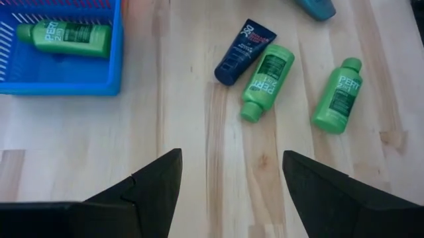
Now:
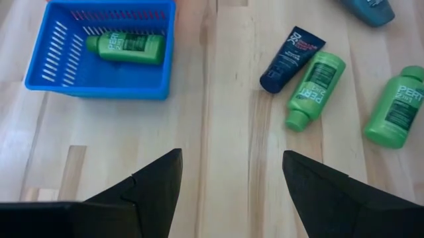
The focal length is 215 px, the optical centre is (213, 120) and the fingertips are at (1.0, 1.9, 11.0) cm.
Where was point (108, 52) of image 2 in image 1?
[46, 43]
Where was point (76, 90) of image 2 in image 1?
[9, 87]
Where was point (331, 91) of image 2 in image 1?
[282, 82]
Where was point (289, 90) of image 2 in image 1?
[243, 81]
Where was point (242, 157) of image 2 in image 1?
[199, 151]
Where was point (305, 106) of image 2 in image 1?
[258, 97]
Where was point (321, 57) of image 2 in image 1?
[273, 50]
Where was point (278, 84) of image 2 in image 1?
[232, 76]
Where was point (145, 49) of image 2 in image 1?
[90, 41]
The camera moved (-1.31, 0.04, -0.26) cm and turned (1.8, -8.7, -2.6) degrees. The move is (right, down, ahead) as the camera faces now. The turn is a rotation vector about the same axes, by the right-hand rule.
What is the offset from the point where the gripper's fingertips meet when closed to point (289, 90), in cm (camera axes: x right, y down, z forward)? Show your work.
Same point in image 1: (243, 81)
Lens distortion: small
Corrected for the turn = (243, 81) rotated by (-1.8, 8.7, 2.6) degrees = (279, 89)
Parallax in x = 279 - 289 = -10 px
Pixels from centre = 279 - 213 = 66 px
Depth = (focal length * move right - pixels from centre * move ahead) / parallax = (215 * (-1.31) - 66 * (-0.26)) / (-10) = (-281.65 - (-17.16)) / (-10) = -264.49 / (-10) = 26.4 cm
Right of the camera = (x - centre x) * depth / focal length = (289 - 213) * 26.4 / 215 = 9.3 cm
Down from the camera = (y - centre y) * depth / focal length = (90 - 120) * 26.4 / 215 = -3.7 cm
Offset = (right, down, depth) - fingertips = (9.3, -3.7, 26.4) - (1.0, 1.9, 11.0) = (8.3, -5.6, 15.4) cm
Between the fingers? no
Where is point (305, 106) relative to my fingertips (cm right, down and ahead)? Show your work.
Same point in image 1: (258, 97)
Lens distortion: small
Corrected for the turn = (258, 97) rotated by (-1.8, 8.7, 2.6) degrees = (294, 106)
Parallax in x = 294 - 305 = -11 px
Pixels from centre = 294 - 213 = 81 px
Depth = (focal length * move right - pixels from centre * move ahead) / parallax = (215 * (-1.31) - 81 * (-0.26)) / (-11) = (-281.65 - (-21.06)) / (-11) = -260.59 / (-11) = 23.7 cm
Right of the camera = (x - centre x) * depth / focal length = (305 - 213) * 23.7 / 215 = 10.1 cm
Down from the camera = (y - centre y) * depth / focal length = (106 - 120) * 23.7 / 215 = -1.5 cm
Offset = (right, down, depth) - fingertips = (10.1, -1.5, 23.7) - (1.0, 1.9, 11.0) = (9.1, -3.4, 12.7) cm
Between the fingers? no
